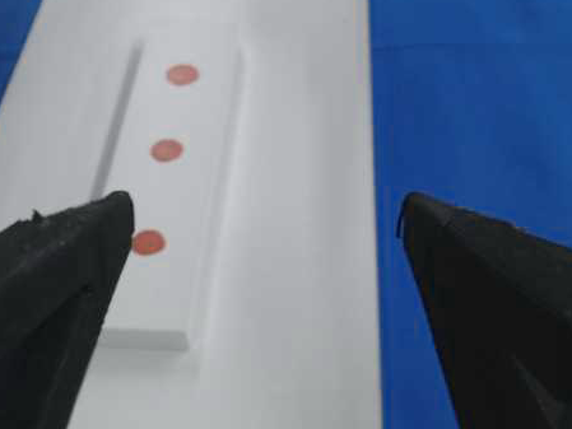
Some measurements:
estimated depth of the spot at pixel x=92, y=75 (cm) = 51.6
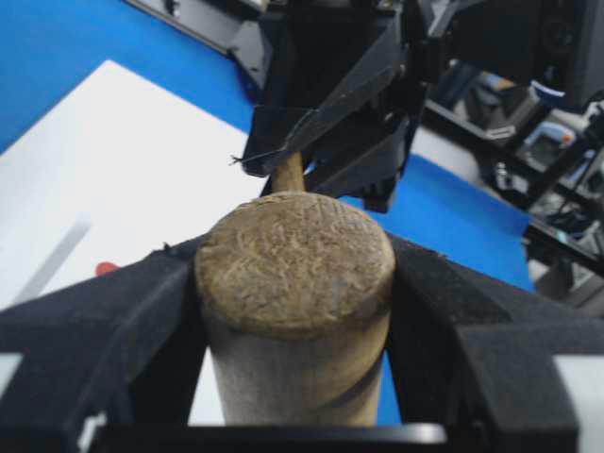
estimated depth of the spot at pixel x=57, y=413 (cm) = 8.7
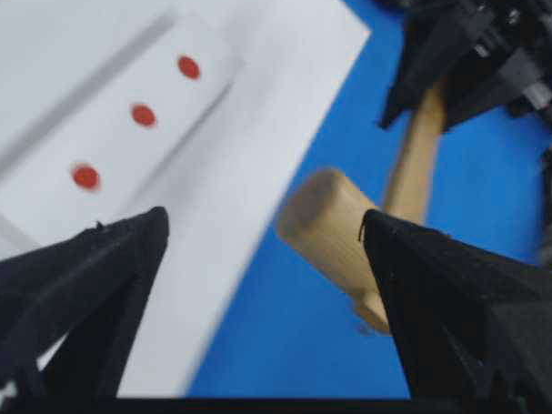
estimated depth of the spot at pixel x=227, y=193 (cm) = 41.9
